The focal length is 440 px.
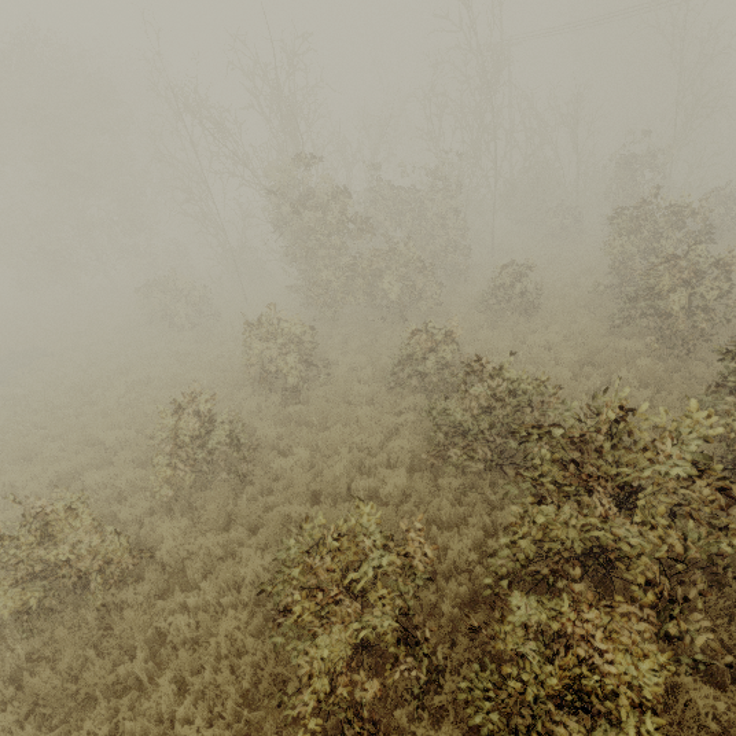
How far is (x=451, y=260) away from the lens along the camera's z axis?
19942mm

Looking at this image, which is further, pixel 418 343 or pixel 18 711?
pixel 418 343

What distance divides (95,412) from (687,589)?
14695 mm

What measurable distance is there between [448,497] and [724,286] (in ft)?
30.2

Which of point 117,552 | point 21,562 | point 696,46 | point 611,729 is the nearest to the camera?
point 611,729

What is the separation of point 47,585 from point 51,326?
2321 centimetres

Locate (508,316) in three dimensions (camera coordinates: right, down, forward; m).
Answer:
(4.94, -1.76, 15.57)

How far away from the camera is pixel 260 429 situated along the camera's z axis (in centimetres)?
1104

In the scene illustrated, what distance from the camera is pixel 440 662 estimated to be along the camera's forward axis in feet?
15.0

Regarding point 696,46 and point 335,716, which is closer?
point 335,716

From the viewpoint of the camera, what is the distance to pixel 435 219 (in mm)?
20003

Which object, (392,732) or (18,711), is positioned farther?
(18,711)

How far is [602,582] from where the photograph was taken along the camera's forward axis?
6272 millimetres

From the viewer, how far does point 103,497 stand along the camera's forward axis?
9466 mm

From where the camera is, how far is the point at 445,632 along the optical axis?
5.68 meters

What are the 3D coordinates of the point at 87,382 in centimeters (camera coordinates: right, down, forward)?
(-1010, 56, 1573)

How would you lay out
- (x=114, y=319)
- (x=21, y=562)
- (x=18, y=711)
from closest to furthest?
(x=18, y=711) → (x=21, y=562) → (x=114, y=319)

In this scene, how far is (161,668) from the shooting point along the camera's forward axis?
5993 mm

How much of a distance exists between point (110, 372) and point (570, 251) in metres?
21.1

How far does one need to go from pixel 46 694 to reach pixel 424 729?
4907mm

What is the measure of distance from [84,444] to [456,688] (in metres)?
11.1

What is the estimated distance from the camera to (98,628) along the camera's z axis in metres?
6.63

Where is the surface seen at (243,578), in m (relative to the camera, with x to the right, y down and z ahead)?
(-2.10, 3.57, 7.22)
